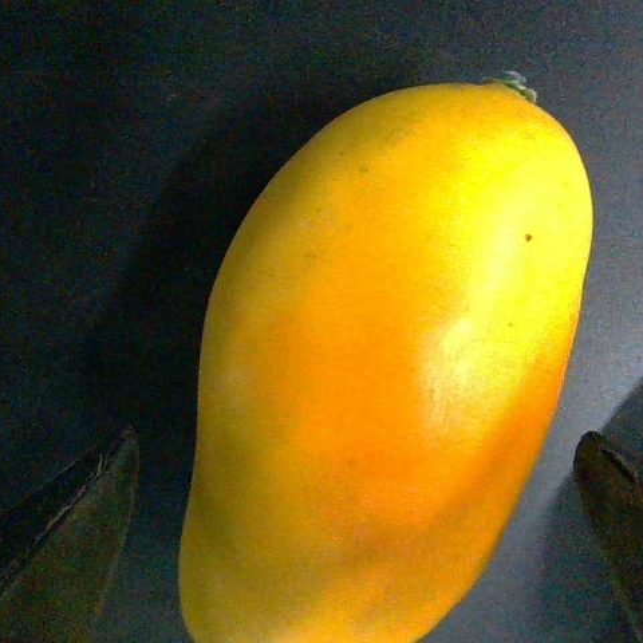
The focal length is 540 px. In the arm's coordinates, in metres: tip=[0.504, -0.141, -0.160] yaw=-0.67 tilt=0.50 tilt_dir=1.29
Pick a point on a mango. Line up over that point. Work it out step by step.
Mango: pixel (391, 363)
Where the gripper would land: (353, 447)
Offset right in the image ≈ 0.009 m
Offset up in the image ≈ 0.020 m
Image right, in the arm's axes = (cos(yaw), sin(yaw)) = (cos(-0.67), sin(-0.67)) = (0.784, -0.621)
Image up, in the arm's axes = (-sin(yaw), cos(yaw)) = (0.621, 0.784)
Move = offset right × image right + offset up × image up = 0.009 × (0.784, -0.621) + 0.020 × (0.621, 0.784) = (0.019, 0.010) m
Target = tip + move = (0.504, -0.141) + (0.019, 0.010) = (0.523, -0.131) m
Distance to move = √(0.019² + 0.010²) = 0.021 m
Lined up before the move (within 0.02 m)? 0.021 ≥ 0.02, so no
